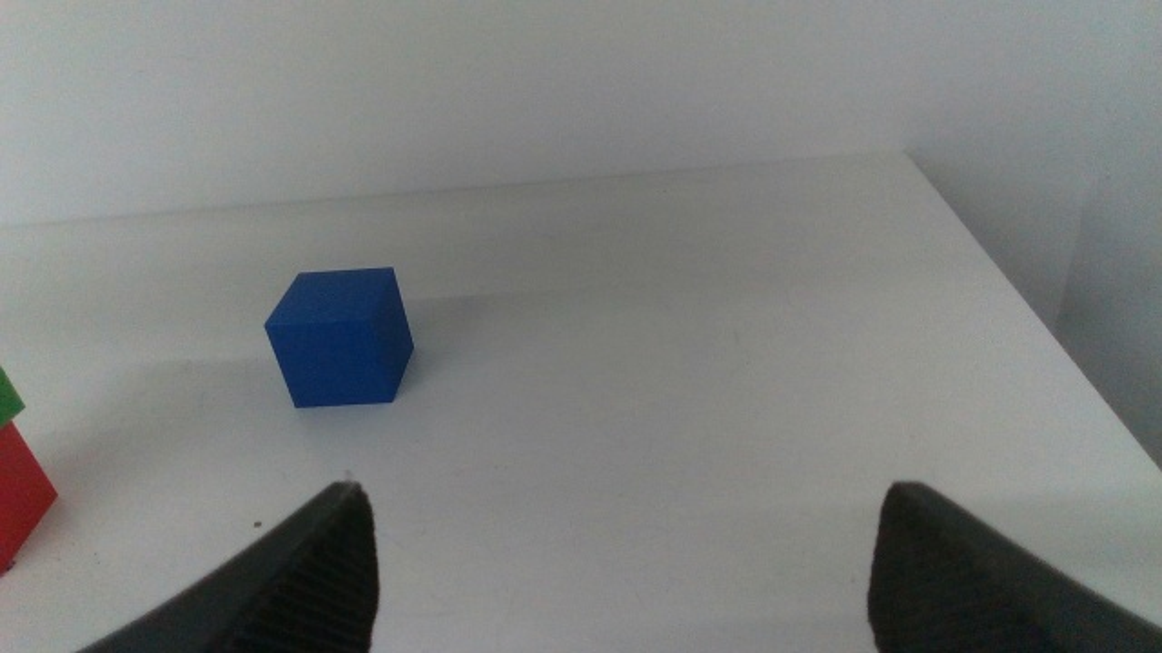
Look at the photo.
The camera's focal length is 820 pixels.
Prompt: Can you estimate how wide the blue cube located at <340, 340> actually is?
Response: 7.5 cm

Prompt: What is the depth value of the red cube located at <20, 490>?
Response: 35.4 cm

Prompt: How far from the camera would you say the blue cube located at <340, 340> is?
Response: 39.5 cm

